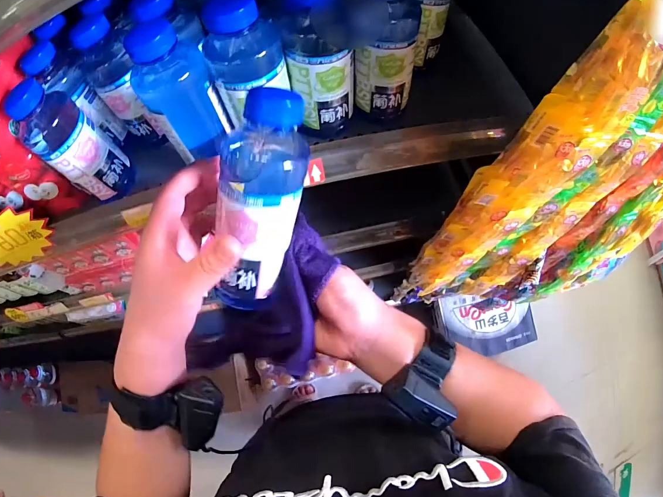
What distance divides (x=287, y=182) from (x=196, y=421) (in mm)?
205

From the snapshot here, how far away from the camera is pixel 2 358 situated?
1010mm

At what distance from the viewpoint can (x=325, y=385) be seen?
1.291 m

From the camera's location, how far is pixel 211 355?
348 millimetres

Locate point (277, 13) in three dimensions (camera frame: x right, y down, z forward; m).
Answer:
(-0.037, -0.195, 0.247)

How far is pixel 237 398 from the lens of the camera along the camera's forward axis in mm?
1000

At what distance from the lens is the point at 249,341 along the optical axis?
0.320 metres

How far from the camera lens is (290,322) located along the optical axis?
299 mm

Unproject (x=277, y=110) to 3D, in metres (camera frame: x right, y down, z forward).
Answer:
(-0.033, -0.092, 0.222)

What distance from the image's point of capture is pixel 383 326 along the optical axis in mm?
304

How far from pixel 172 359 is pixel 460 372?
0.248 meters

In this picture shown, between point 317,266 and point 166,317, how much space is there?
128 mm

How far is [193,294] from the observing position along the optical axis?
0.225 meters

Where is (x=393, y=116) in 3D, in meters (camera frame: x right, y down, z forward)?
(0.073, -0.149, 0.384)

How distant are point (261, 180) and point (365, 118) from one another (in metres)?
0.192

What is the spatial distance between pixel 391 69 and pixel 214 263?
238 millimetres

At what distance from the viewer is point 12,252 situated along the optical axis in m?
0.350

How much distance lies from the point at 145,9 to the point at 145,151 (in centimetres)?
20.6
